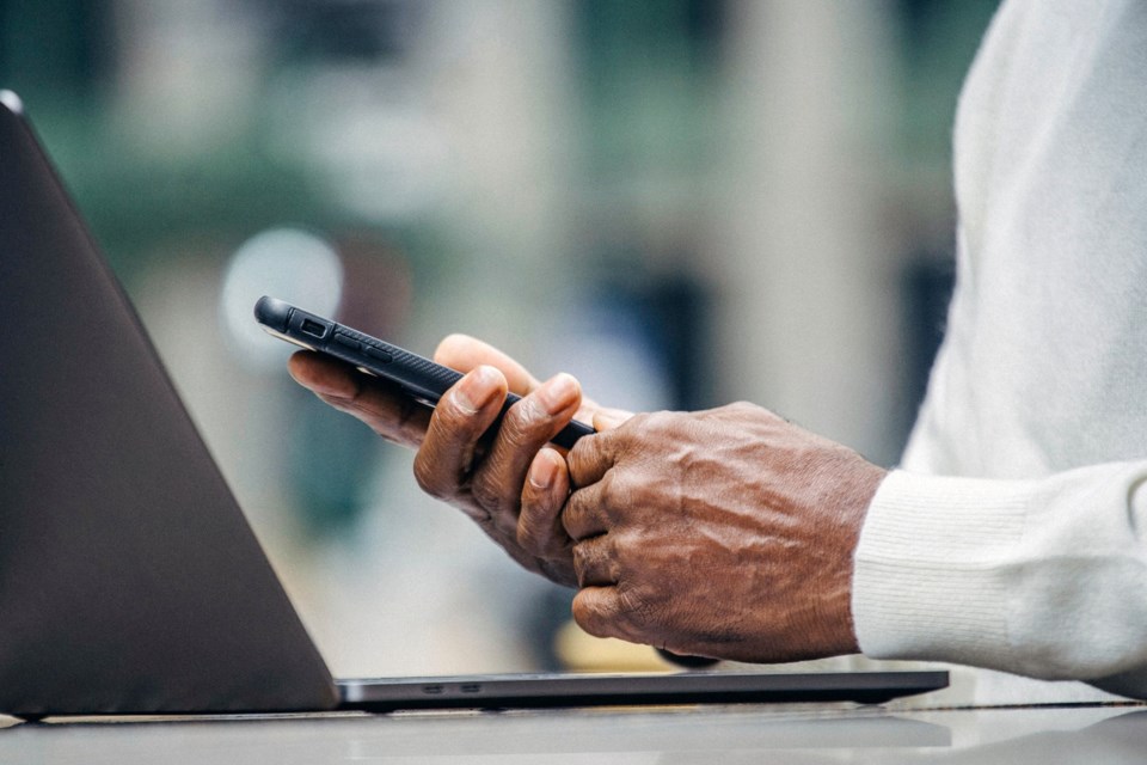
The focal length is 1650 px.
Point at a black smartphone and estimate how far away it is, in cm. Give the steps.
Location: (376, 357)
Edge pixels: (255, 307), (587, 434)
Size in pixels = sqrt((587 - 255)**2 + (434 - 307)**2) = 355 px
True size ~ 12.5 cm
Distance = focal length * true size / size in pixels = 1650 * 12.5 / 355 = 58.1 cm
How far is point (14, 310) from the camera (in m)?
0.49
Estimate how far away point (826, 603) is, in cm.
55.9
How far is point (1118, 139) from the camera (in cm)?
66.9
